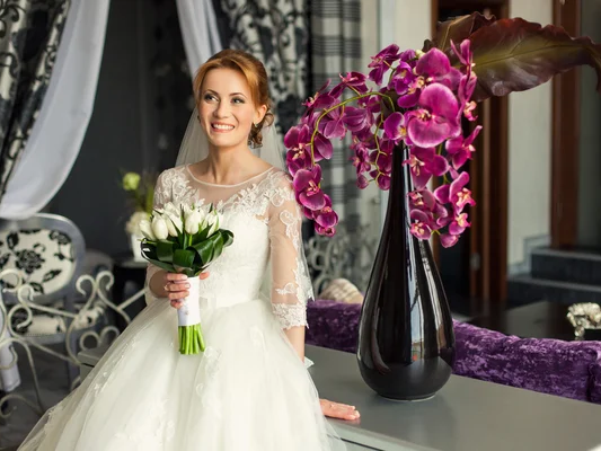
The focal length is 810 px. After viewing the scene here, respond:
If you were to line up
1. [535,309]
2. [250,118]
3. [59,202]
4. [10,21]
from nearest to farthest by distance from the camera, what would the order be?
1. [250,118]
2. [10,21]
3. [535,309]
4. [59,202]

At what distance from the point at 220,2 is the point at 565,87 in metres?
3.66

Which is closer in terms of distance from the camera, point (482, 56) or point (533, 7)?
point (482, 56)

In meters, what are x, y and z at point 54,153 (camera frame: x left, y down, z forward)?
(1.19, -0.35, 3.93)

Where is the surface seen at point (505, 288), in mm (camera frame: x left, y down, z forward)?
(-1784, 544, 7079)

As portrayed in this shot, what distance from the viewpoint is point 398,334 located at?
1.74 meters

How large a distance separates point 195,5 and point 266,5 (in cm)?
60

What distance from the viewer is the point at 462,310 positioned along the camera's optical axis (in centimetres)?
660

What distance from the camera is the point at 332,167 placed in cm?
514

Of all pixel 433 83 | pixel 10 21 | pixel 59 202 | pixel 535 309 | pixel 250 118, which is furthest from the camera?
pixel 59 202

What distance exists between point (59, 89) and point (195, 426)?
8.84ft

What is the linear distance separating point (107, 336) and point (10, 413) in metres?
1.21

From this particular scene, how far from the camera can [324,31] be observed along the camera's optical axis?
5.10 metres

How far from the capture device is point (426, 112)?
1.55m

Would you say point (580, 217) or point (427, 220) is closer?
point (427, 220)

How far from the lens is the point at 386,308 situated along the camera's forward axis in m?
1.75

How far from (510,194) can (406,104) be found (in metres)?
5.65

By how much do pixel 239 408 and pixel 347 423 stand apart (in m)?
0.23

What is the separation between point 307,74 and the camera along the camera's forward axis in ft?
17.1

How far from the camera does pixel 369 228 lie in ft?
18.1

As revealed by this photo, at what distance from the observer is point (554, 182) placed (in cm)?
727

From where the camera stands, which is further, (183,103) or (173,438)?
(183,103)

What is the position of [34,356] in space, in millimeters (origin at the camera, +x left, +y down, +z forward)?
(1762, 870, 5363)
